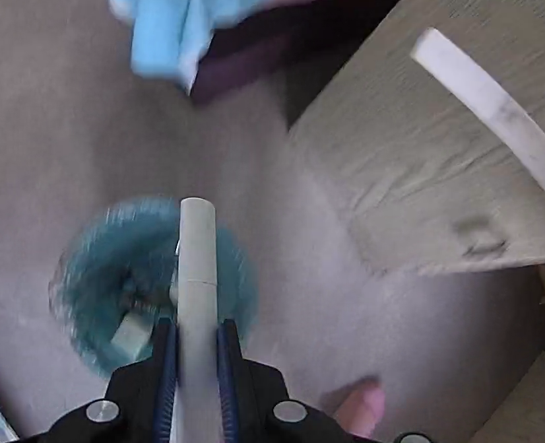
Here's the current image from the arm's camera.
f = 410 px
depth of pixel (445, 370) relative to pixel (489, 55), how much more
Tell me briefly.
With pixel (489, 55) set to zero depth, pixel (445, 370) sits at 530 mm.

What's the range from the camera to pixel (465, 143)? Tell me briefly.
Pixel (465, 143) lies at roughly 440 mm from the camera.

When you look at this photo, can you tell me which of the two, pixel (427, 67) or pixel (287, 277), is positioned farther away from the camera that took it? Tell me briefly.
Of pixel (427, 67) and pixel (287, 277), the more distant from the viewpoint is pixel (287, 277).

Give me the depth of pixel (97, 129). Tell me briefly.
The camera sees pixel (97, 129) at a depth of 732 mm.

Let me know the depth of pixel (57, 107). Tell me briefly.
Relative to the camera, pixel (57, 107) sits at a depth of 716 mm.

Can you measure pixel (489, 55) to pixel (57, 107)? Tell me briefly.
Pixel (57, 107) lies at a distance from pixel (489, 55) of about 751 mm.

